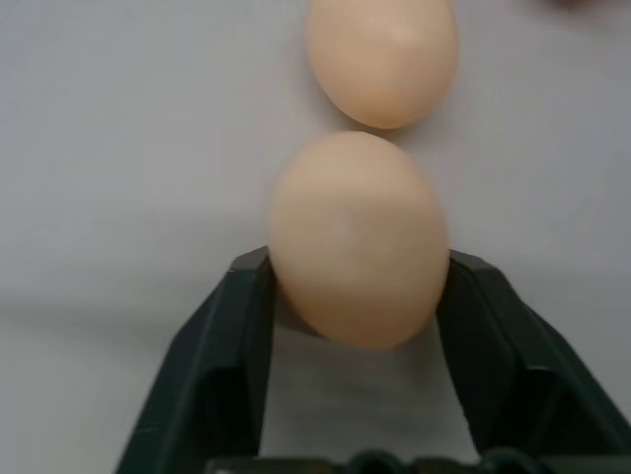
Who's farther from the camera here, pixel (396, 154) or pixel (573, 368)? pixel (396, 154)
the depth at pixel (234, 300)? Use cm. Round it. around 7 cm
Which lies at a shorter distance from the camera: pixel (454, 53) or pixel (429, 258)? pixel (429, 258)
Between pixel (568, 368) and pixel (344, 22), what's closest to the camera? pixel (568, 368)
Tell me how far it is between pixel (573, 368) and pixel (344, 22). Use cm. Round it. around 9 cm
From pixel (429, 258), how far is pixel (454, 53)? Use cm. Round it. around 6 cm
